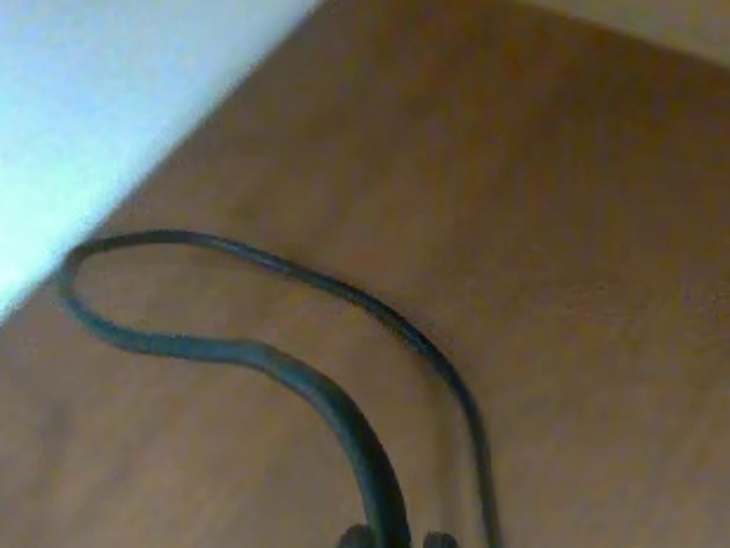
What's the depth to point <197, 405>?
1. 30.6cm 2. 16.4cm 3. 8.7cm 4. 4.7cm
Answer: 1
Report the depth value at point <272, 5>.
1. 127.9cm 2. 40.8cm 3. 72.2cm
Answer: 2
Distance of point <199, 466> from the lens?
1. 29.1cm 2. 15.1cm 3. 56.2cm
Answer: 1
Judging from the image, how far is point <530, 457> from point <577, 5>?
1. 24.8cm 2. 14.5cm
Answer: 1
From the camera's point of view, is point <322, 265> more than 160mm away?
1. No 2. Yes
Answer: 2
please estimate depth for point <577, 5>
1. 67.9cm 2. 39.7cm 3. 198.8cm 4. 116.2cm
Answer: 2
